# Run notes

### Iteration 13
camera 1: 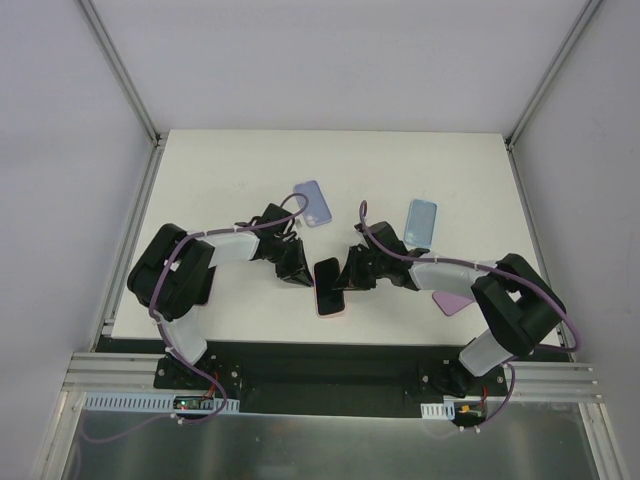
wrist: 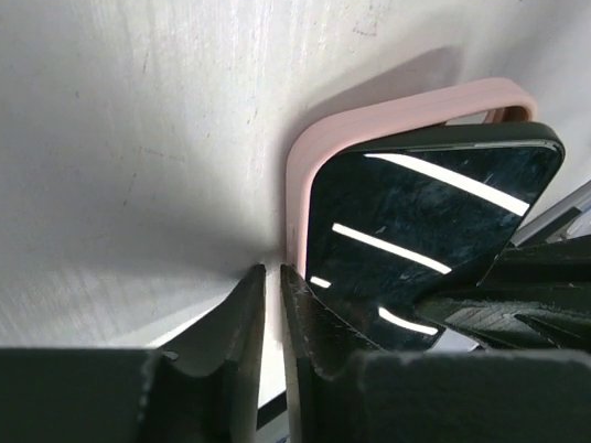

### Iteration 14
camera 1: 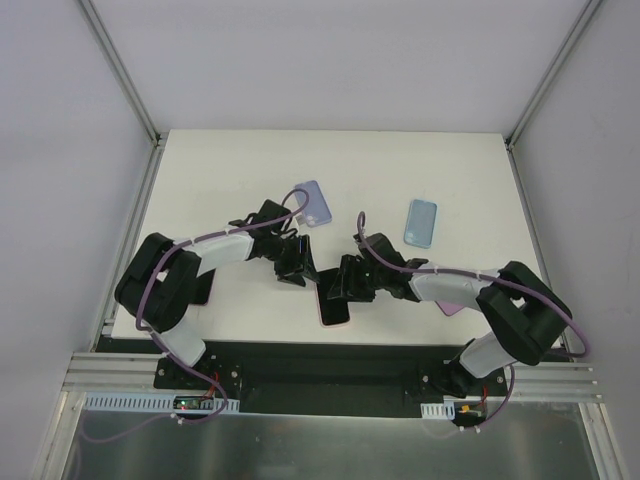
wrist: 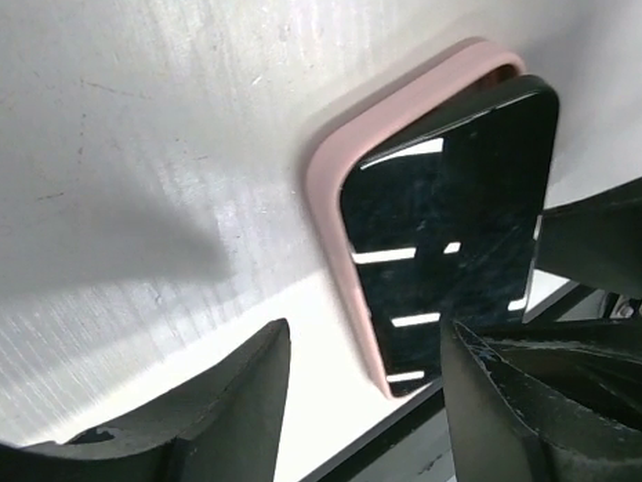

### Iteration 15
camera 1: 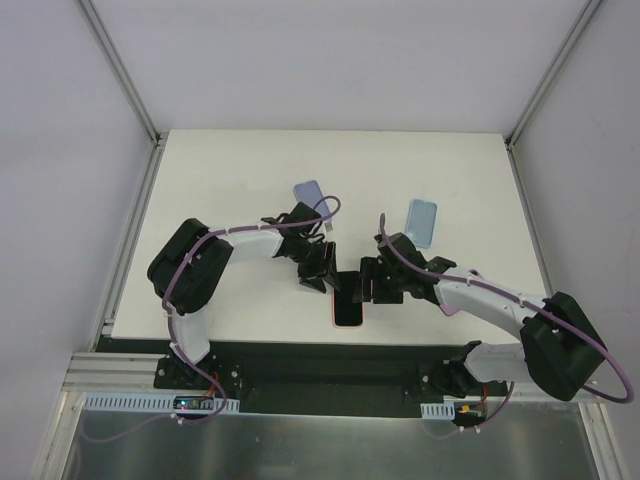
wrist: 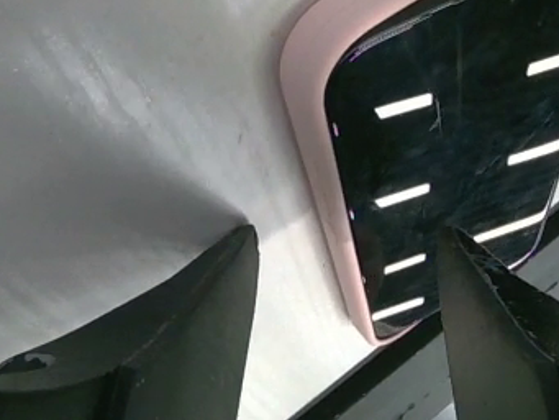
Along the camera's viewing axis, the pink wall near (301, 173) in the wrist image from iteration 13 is 4 inches out.
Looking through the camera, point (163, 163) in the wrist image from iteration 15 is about 5 inches away.
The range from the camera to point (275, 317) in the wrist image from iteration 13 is 7 inches.
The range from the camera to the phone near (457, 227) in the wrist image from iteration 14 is 6 inches.
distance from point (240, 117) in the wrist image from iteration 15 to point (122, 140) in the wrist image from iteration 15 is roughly 1 inch
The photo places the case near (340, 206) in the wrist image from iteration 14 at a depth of 6 inches.
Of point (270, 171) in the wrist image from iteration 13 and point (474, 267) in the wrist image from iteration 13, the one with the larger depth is point (474, 267) in the wrist image from iteration 13.
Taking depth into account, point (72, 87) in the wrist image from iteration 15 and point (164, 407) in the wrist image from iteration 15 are 2 inches apart.
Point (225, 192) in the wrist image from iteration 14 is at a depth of 5 inches.
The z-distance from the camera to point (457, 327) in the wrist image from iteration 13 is 7 inches.
